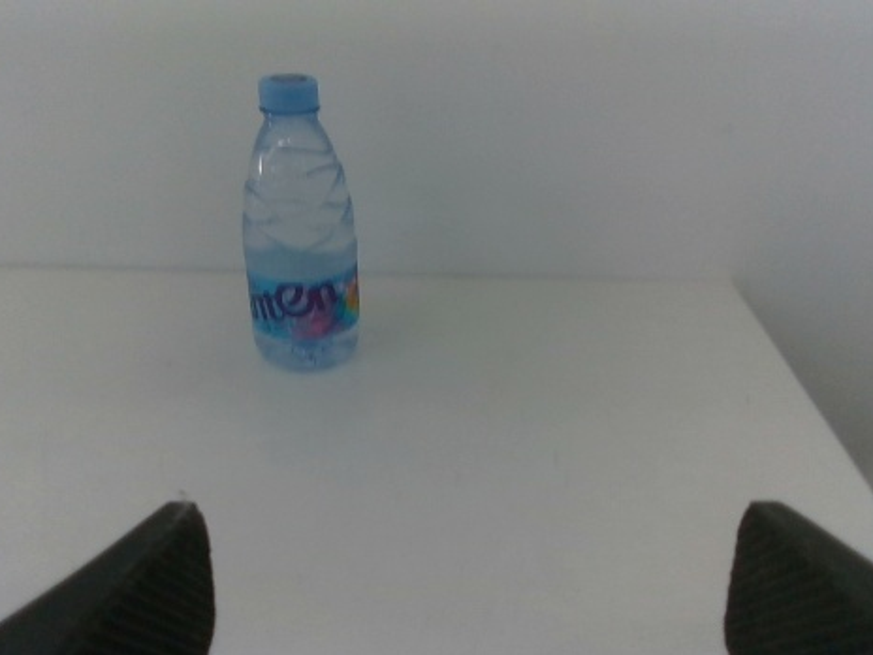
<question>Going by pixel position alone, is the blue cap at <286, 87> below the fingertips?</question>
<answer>No</answer>
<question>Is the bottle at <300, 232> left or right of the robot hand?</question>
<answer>Left</answer>
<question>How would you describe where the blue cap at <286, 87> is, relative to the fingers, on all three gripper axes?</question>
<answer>83 mm to the left, 43 mm up, 379 mm forward</answer>
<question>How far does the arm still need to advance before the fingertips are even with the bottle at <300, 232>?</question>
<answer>372 mm</answer>
